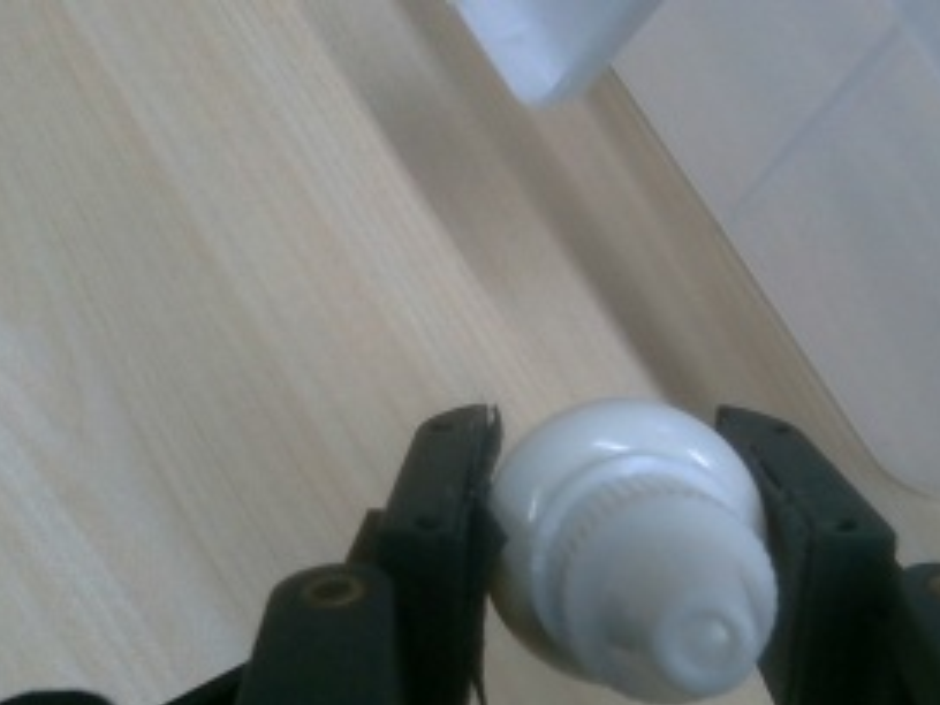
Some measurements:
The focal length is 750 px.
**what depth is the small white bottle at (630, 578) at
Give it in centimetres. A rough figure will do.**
7 cm

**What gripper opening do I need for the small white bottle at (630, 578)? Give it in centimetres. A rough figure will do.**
3 cm

